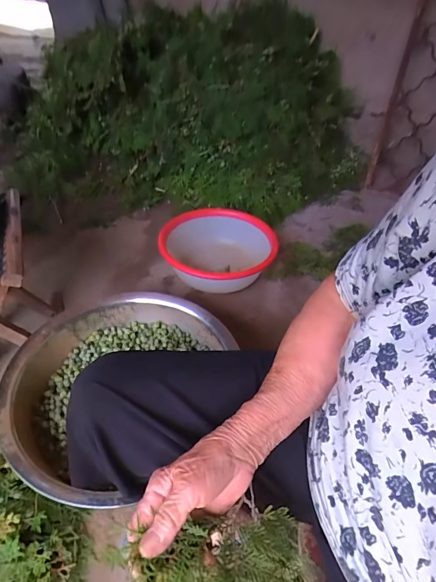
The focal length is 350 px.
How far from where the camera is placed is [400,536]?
21.4 centimetres

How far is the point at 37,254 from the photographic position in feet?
3.66

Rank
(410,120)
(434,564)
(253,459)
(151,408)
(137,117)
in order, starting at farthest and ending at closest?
(137,117) → (410,120) → (151,408) → (253,459) → (434,564)

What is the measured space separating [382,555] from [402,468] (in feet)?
0.20

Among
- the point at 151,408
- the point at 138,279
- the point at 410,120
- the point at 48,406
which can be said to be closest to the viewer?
the point at 151,408

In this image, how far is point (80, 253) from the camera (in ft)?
4.00

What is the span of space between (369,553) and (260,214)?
1212mm

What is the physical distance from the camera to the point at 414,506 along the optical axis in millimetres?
213

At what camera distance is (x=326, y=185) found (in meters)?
1.52

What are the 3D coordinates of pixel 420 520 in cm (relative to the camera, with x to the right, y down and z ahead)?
(12.2, 13.8, 20.9)

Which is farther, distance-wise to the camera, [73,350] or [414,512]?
[73,350]

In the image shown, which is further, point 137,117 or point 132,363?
point 137,117

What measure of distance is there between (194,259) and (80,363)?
489 mm

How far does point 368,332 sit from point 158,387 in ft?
0.72

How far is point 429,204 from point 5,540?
2.324ft

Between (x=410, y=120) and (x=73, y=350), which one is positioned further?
(x=410, y=120)

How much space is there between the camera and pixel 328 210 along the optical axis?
1462mm

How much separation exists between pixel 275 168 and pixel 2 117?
1385mm

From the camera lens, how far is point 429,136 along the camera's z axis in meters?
1.34

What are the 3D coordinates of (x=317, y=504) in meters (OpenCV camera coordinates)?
(0.089, 0.191, 0.312)

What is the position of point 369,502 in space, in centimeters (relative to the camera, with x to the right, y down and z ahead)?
(10.4, 14.5, 23.9)

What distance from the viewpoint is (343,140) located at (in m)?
1.60

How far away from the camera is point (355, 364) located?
25.9 centimetres
